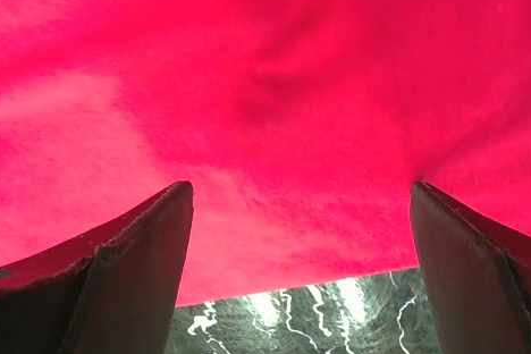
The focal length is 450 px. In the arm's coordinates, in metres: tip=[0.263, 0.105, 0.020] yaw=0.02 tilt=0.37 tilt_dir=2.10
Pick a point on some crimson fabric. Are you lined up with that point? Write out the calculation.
Crimson fabric: pixel (296, 36)
Going straight down, the gripper lands at: (306, 171)
Error right in the picture ≈ -0.003 m
Error up in the picture ≈ 0.051 m
Picture right, in the arm's axes = (cos(yaw), sin(yaw)) = (cos(0.02), sin(0.02)) = (1.000, 0.020)
Picture up, in the arm's axes = (-sin(yaw), cos(yaw)) = (-0.020, 1.000)
Move = error right × picture right + error up × picture up = -0.003 × (1.000, 0.020) + 0.051 × (-0.020, 1.000) = (-0.004, 0.051) m
Goal = tip + move = (0.263, 0.105) + (-0.004, 0.051) = (0.259, 0.156) m
Distance to move = √((-0.004)² + 0.051²) = 0.051 m
Lined up (within 0.02 m)? 0.051 ≥ 0.02, so no
